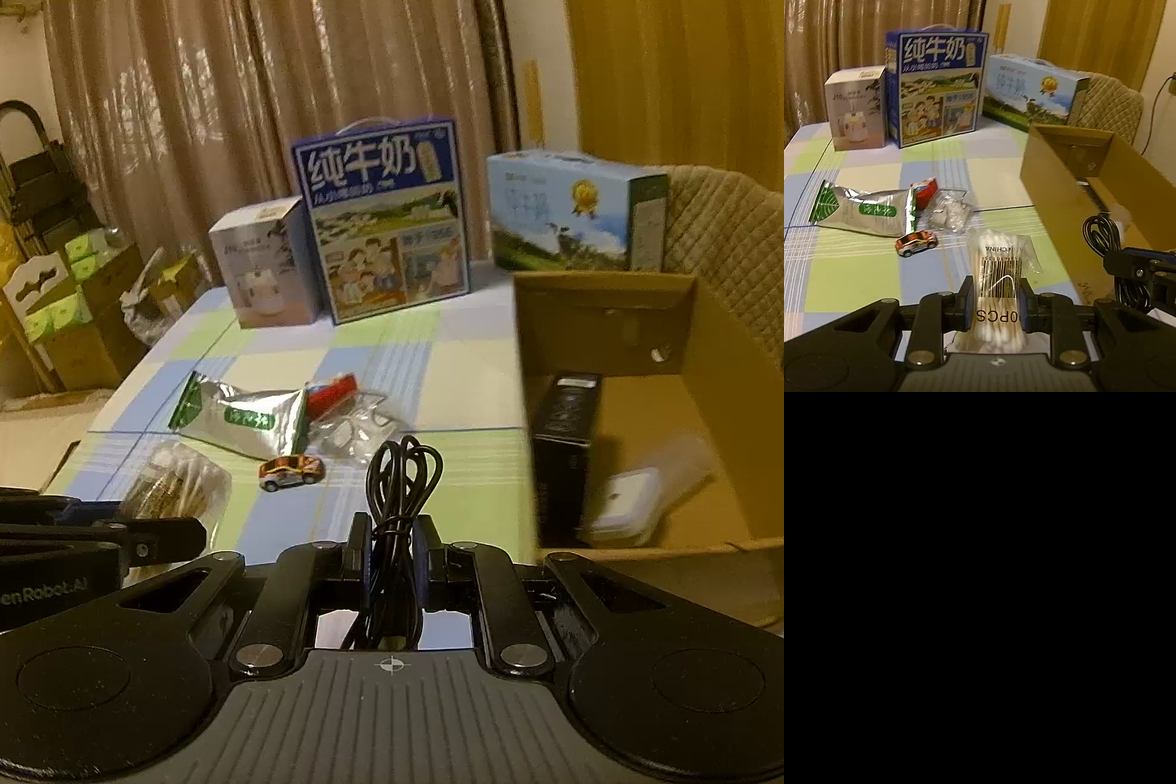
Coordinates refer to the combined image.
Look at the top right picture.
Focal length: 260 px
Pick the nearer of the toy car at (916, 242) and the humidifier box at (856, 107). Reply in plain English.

Closer: the toy car

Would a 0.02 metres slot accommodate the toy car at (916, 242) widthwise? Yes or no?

no

